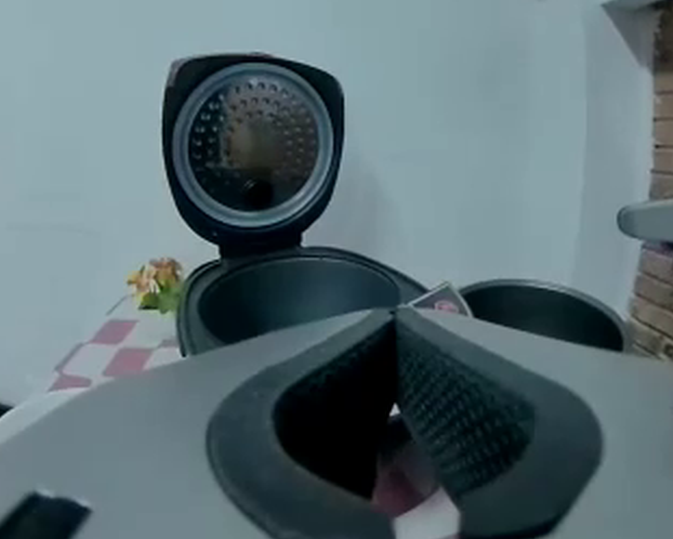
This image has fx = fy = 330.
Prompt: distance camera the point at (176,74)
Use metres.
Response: Around 0.332 m.

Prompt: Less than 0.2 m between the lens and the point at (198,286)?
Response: Nope.

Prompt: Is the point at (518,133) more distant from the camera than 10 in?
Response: Yep.

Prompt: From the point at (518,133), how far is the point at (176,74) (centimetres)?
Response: Around 70.2 cm.

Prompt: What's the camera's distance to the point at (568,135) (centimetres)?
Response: Around 53.9 cm.

